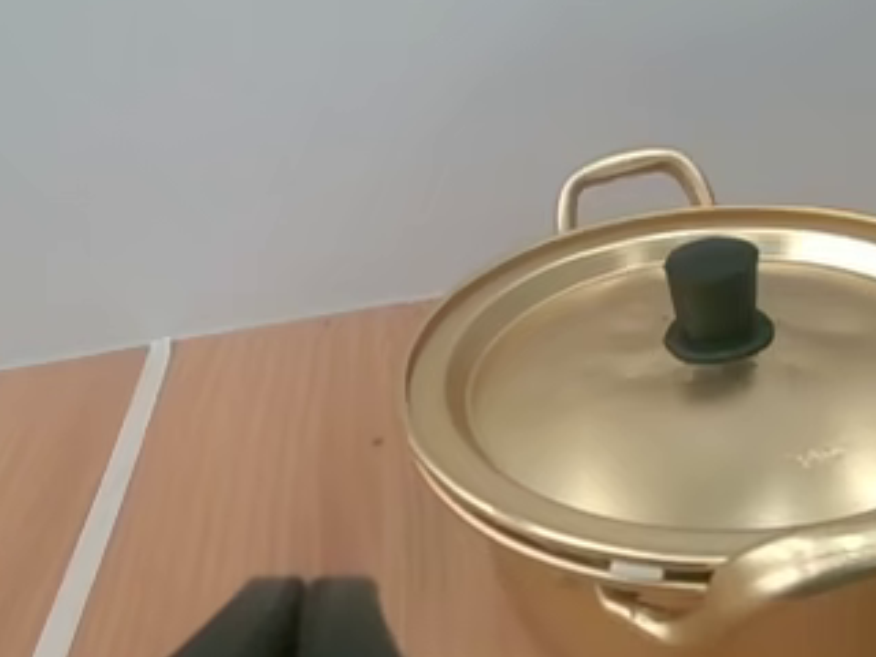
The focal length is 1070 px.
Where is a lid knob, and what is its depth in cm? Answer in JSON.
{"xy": [715, 275], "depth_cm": 26.3}
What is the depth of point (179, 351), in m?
0.50
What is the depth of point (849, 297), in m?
0.29
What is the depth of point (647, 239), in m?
0.34
